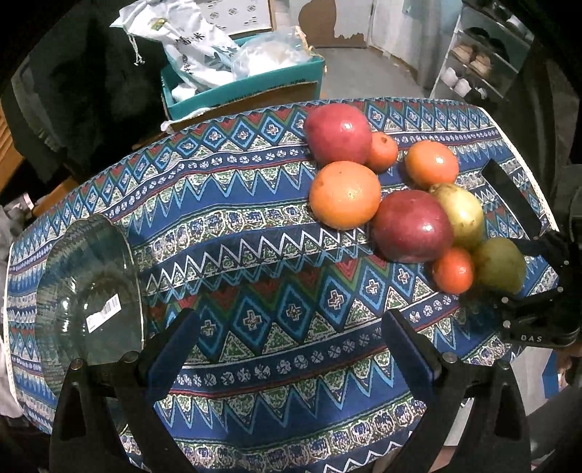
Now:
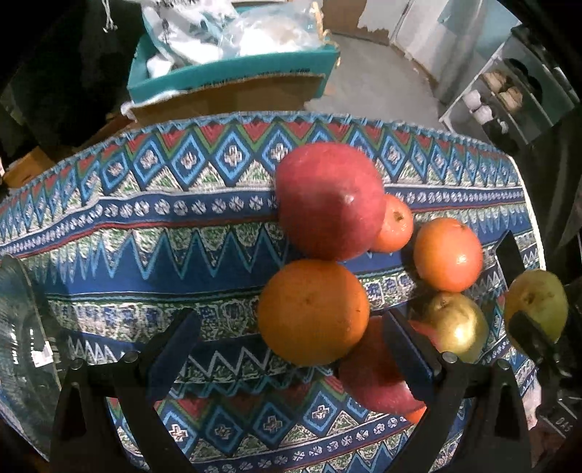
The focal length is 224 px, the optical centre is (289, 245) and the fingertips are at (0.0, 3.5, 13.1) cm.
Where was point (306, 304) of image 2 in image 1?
[339, 174]
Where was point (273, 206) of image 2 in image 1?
[305, 153]
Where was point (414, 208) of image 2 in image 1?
[401, 147]
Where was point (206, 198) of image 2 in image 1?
[260, 153]
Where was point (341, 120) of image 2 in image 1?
[336, 101]
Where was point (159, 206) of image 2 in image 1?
[229, 158]
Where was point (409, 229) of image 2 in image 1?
[394, 148]
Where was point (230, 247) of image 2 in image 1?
[282, 177]
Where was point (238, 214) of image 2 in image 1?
[284, 158]
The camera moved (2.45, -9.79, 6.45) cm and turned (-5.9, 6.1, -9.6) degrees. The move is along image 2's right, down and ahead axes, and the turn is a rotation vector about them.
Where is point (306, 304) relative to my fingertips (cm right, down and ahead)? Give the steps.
In image 1: (339, 174)
Lens distortion: small
Without the rotation = (339, 174) rotated by (5.9, -6.1, 9.6) degrees = (329, 157)
Disparity in y = 157 − 304 = -147 px
Pixels from centre = 157 − 245 = -88 px
Depth = (focal length × move down − pixels from centre × move ahead) ÷ disparity = (224 × (-9.79) − (-88) × 6.45) ÷ (-147) = (-2192.96 − (-567.6)) ÷ (-147) = -1625.36 ÷ (-147) = 11.1 cm
Right of the camera = (x − centre x) × depth ÷ focal length = (306 − 289) × 11.1 ÷ 224 = 0.8 cm
Down from the camera = (y − centre y) × depth ÷ focal length = (304 − 245) × 11.1 ÷ 224 = 2.9 cm
Offset = (right, down, depth) − fingertips = (0.8, 2.9, 11.1) − (0.0, 3.5, 13.1) = (0.8, -0.6, -2.0) cm
Between the fingers? maybe
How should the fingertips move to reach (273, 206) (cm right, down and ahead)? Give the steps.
In image 1: (305, 153)
Lens distortion: too large to triangulate
Depth ≈ 16.4 cm
Right of the camera = (x − centre x) × depth ÷ focal length = (273 − 289) × 16.4 ÷ 224 = -1.2 cm
Down from the camera = (y − centre y) × depth ÷ focal length = (206 − 245) × 16.4 ÷ 224 = -2.9 cm
Offset = (right, down, depth) − fingertips = (-1.2, -2.9, 16.4) − (0.0, 3.5, 13.1) = (-1.2, -6.4, 3.3) cm
Between the fingers? no
